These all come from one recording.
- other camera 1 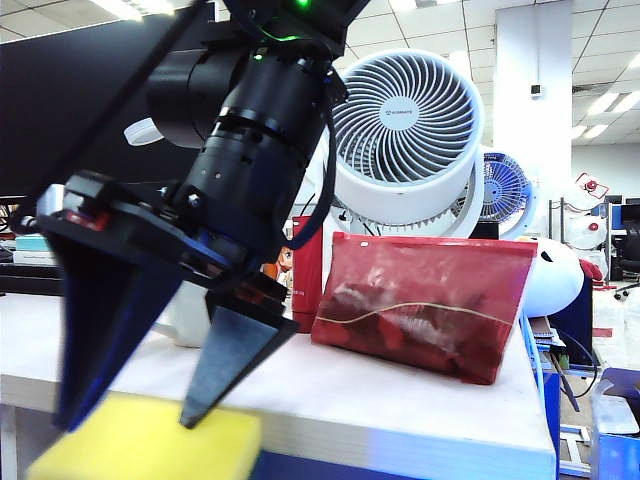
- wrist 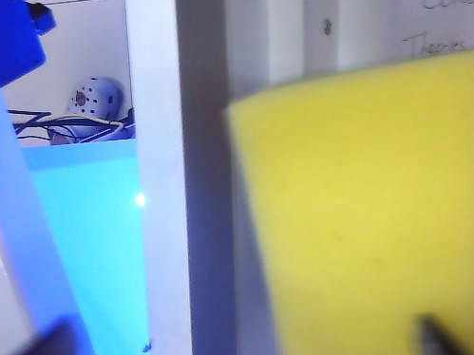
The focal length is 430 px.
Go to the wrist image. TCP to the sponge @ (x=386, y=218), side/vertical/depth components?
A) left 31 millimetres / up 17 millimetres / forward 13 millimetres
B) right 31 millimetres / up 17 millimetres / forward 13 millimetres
B
